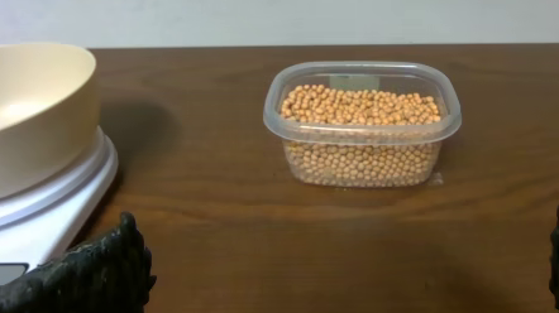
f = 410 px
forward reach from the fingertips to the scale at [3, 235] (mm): 145
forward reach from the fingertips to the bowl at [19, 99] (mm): 263
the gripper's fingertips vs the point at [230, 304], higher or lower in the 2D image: higher
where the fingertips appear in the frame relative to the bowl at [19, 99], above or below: below
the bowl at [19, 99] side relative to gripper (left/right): left
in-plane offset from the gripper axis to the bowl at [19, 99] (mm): left by 291, down by 74
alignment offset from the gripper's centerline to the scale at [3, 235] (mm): left by 234, down by 125
